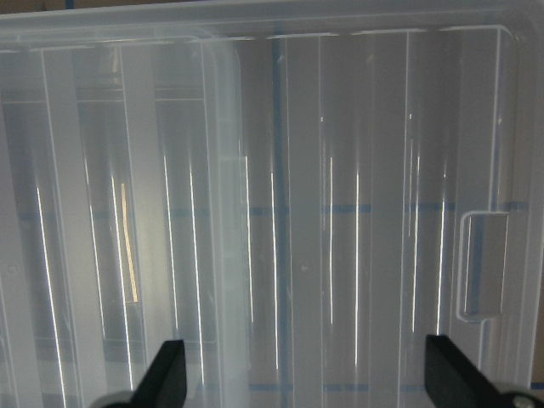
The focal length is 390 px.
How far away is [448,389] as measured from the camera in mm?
127

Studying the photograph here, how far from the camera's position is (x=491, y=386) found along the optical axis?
0.365ft

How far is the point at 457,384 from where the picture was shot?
12.0 centimetres

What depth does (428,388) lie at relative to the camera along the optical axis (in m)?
0.144

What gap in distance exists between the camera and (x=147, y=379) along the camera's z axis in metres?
0.117

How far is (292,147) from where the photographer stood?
476mm
